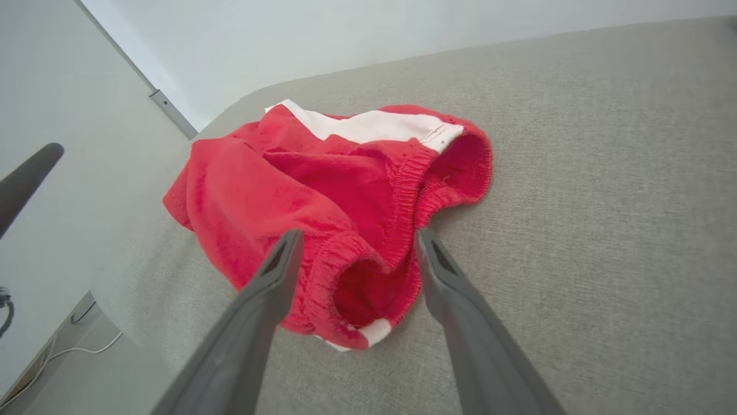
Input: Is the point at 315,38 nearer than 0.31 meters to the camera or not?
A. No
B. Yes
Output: A
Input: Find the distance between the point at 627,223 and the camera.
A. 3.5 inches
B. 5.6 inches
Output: B
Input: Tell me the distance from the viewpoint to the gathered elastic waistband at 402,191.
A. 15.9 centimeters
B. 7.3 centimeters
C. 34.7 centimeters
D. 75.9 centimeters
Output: A
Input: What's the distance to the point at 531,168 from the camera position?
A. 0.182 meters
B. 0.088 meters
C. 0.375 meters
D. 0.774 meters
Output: A
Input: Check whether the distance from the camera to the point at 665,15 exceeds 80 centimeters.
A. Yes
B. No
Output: B
